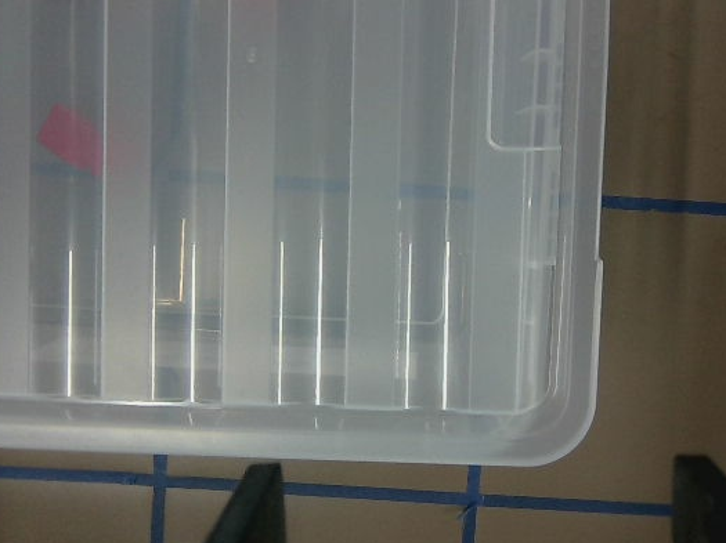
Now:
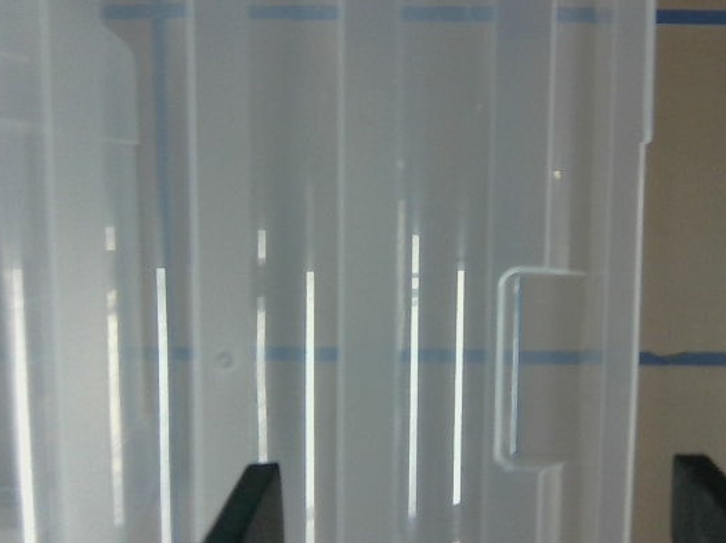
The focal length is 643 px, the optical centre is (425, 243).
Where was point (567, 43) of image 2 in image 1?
out of view
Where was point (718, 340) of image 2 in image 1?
out of view
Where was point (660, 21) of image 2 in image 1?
out of view
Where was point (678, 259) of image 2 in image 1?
out of view
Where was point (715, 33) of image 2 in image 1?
out of view
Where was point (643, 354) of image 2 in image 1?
out of view
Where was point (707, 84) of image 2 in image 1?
out of view
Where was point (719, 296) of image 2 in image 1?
out of view
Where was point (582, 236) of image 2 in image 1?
out of view
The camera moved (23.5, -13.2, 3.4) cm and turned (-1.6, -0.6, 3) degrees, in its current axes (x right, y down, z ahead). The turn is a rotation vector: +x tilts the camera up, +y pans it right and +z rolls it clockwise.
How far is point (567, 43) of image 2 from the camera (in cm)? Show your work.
Match in image 1: out of view, so can't triangulate
Estimated depth ~ 43.5 cm
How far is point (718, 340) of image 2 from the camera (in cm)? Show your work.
Match in image 1: out of view, so can't triangulate
Estimated depth ~ 45.5 cm
